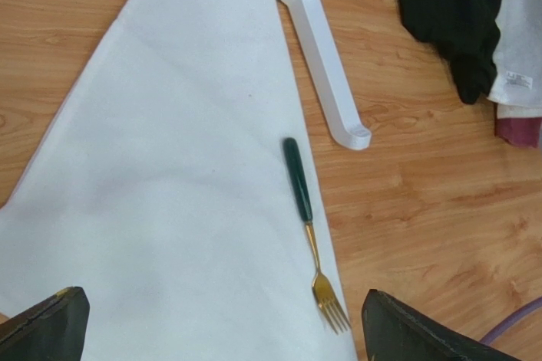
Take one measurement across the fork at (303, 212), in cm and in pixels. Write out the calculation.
True size ≈ 19.5 cm
Opposite edges: (283, 142), (338, 333)
Size in pixels = √((338 − 283)² + (333 − 142)²) = 199 px
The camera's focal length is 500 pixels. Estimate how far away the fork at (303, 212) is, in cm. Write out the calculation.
Depth = focal length × true size / size in pixels = 500 × 19.5 / 199 = 49.0 cm
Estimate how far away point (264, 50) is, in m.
0.483
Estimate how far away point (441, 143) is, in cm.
62.3
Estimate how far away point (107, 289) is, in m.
0.376
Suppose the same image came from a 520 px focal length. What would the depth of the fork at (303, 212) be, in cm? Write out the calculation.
Depth = focal length × true size / size in pixels = 520 × 19.5 / 199 = 51.0 cm
